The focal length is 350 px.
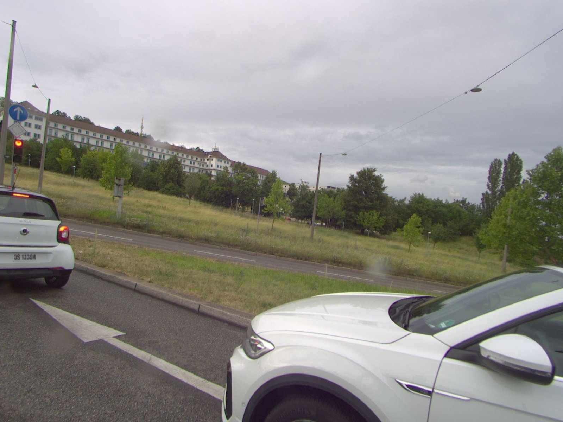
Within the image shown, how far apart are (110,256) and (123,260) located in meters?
0.71

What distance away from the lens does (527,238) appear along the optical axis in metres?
26.9

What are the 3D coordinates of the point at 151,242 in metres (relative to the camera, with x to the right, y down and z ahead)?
(-6.53, 1.51, 17.08)

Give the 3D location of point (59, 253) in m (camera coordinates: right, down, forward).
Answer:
(-3.44, 0.64, 5.21)

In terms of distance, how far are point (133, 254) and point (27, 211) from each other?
476 cm

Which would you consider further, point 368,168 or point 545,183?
point 368,168

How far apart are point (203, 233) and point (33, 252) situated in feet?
55.1

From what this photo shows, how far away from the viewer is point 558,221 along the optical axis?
26.1 meters

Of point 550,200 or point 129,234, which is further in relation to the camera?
point 550,200

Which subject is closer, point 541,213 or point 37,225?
point 37,225

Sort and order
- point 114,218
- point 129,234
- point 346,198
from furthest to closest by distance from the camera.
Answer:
point 346,198, point 114,218, point 129,234

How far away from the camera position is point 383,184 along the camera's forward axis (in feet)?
258

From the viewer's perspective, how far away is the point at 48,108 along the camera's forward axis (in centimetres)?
3876

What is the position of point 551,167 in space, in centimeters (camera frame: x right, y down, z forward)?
(2137, -331, 2879)

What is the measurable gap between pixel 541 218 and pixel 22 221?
3231cm

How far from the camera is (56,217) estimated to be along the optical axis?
5.22 meters

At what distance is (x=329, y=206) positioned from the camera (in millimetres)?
68714

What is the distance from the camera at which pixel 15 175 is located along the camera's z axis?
55.6m

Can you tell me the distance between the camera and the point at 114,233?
59.7 ft

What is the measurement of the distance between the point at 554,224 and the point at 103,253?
3251cm

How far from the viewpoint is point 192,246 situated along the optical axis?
62.0 feet

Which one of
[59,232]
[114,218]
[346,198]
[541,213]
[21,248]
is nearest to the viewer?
[21,248]

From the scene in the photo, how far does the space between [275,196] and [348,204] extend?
33499mm
